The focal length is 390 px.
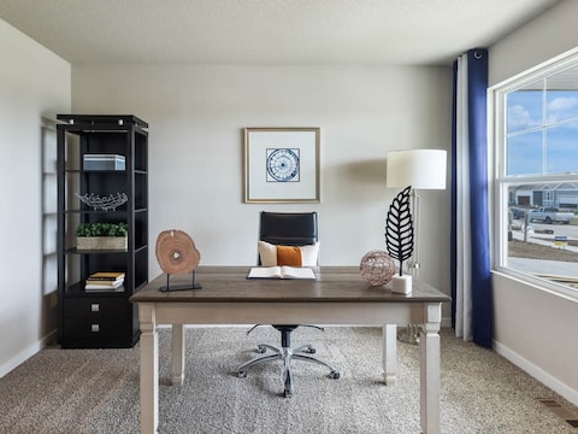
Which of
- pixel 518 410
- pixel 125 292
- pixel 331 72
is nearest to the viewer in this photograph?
pixel 518 410

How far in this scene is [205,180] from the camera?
149 inches

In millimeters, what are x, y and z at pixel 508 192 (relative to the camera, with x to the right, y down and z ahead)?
(1785, -201, 3279)

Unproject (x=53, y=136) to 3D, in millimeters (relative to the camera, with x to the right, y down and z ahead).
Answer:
(-2072, -704, 3375)

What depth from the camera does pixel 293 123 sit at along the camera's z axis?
3.79 m

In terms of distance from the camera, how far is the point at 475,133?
11.0 ft

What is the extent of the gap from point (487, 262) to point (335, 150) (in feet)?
5.40

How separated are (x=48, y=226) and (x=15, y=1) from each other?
1.72 meters

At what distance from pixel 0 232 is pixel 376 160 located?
125 inches

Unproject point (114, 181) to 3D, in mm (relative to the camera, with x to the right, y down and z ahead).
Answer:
(-1623, -331, 3599)

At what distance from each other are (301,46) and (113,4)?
57.6 inches

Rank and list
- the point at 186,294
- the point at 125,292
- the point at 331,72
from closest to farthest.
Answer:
the point at 186,294 < the point at 125,292 < the point at 331,72

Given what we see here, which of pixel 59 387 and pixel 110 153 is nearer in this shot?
pixel 59 387

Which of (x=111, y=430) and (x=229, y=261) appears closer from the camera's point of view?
(x=111, y=430)

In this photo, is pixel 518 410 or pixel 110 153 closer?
pixel 518 410

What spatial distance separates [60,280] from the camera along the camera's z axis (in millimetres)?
3185

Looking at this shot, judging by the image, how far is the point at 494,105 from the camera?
11.1 feet

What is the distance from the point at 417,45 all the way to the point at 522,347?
2.50 meters

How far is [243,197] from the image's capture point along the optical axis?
3.79 meters

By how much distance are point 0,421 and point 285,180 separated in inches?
108

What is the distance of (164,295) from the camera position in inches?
73.9

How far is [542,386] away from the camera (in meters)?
2.68

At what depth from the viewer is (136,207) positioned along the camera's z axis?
11.7 feet
